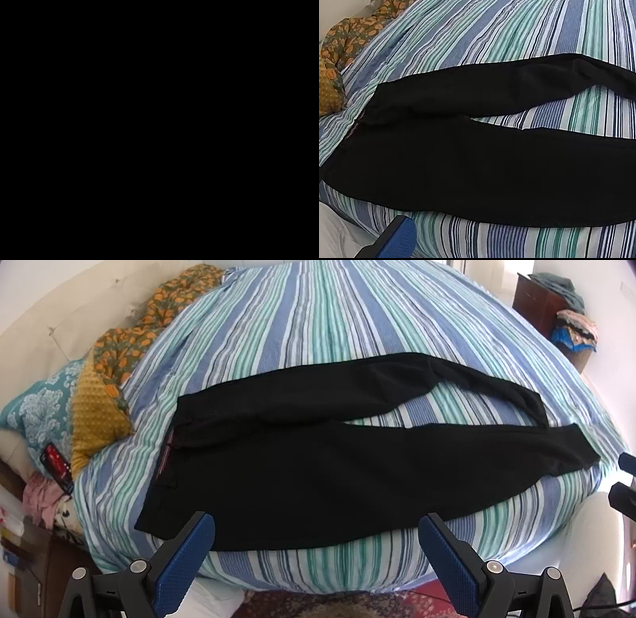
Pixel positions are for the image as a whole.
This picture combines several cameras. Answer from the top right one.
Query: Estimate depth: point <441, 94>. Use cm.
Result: 59.9 centimeters
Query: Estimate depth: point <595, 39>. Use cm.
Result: 57.0 centimeters
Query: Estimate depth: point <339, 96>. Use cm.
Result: 79.0 centimeters
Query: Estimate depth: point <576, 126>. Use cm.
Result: 42.4 centimeters
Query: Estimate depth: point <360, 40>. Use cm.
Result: 97.0 centimeters
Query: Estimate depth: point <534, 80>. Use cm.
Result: 52.6 centimeters
